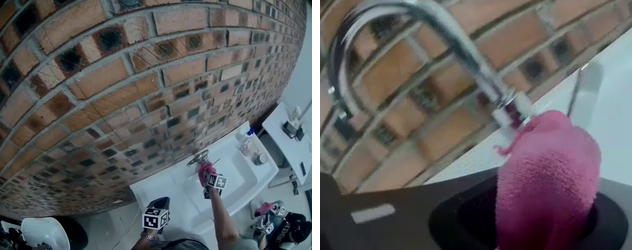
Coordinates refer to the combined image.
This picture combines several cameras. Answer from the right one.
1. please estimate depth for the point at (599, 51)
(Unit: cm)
~18.4 centimeters
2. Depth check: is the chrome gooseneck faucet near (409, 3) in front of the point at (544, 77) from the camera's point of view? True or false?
true
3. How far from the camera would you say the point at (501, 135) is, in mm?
~237 millimeters
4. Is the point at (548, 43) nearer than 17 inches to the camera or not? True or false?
true
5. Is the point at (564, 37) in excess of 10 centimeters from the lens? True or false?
true
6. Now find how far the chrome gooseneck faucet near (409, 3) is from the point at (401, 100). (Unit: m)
~0.136 meters
